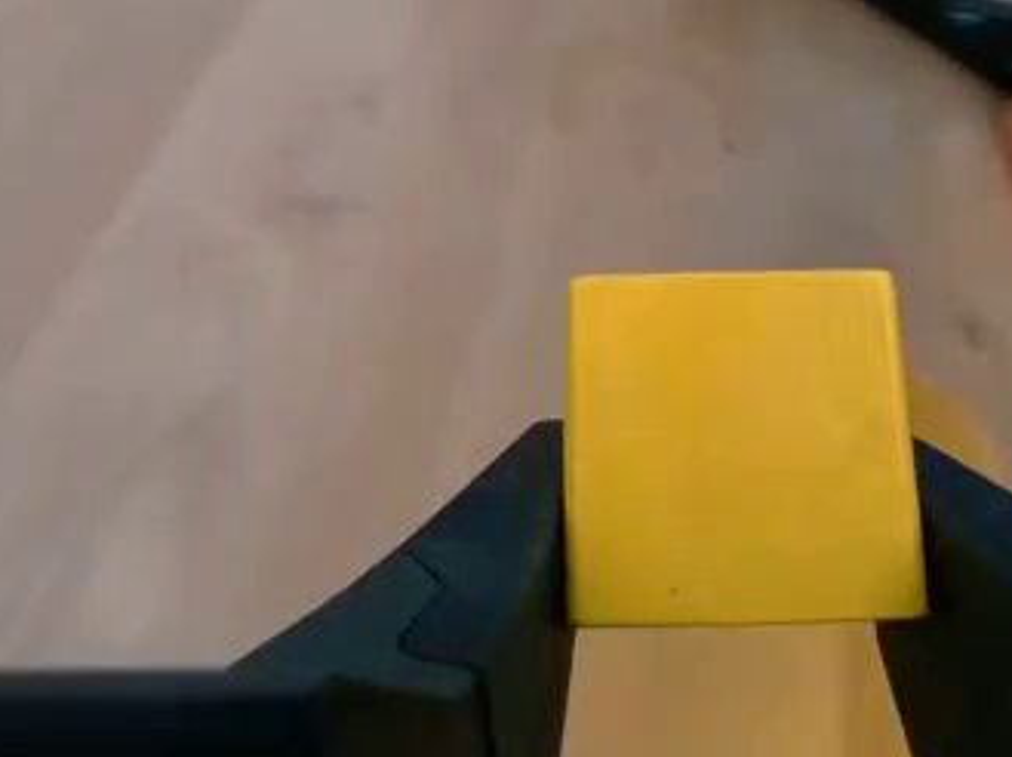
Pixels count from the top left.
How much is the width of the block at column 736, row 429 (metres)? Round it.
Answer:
About 0.03 m.
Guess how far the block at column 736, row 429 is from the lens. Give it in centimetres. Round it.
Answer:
Roughly 9 cm.
